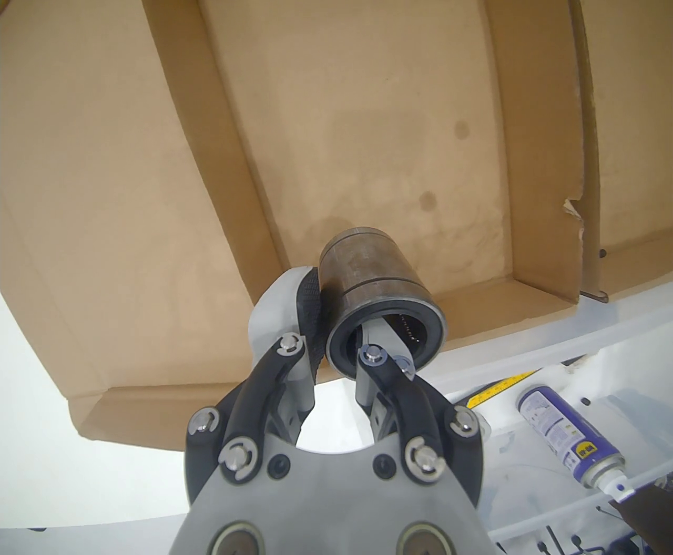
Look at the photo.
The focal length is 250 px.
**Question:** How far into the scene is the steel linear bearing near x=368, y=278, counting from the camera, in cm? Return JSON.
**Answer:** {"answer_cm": 11.5}

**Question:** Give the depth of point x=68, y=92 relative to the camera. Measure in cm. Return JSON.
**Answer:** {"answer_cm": 13.9}

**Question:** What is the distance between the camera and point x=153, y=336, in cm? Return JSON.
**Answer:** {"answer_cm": 19.4}

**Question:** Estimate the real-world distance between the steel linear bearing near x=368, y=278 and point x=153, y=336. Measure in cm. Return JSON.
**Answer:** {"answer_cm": 18.1}

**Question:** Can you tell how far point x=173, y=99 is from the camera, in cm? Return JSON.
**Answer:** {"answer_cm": 12.8}

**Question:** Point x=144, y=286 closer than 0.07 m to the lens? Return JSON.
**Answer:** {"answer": false}

